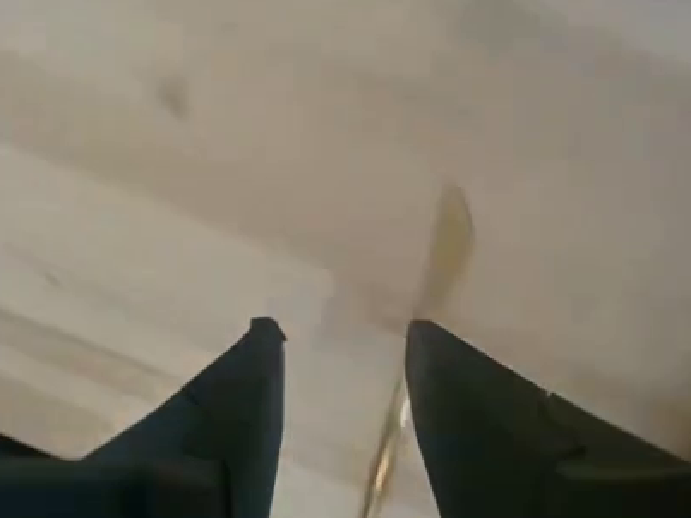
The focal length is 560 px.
Input: Find the distance between the surface at x=247, y=227 and the camera.
Output: Around 10.9 inches
Input: Find the distance between the surface at x=571, y=84 and the camera.
Output: Around 9.4 inches
Input: Find the distance between the surface at x=564, y=19 and the camera.
Output: Around 9.1 inches
Input: Find the distance between the surface at x=319, y=465 and the camera.
Output: Around 12.8 inches
Input: Find the distance between the surface at x=539, y=328 and the camera.
Output: Around 10.9 inches
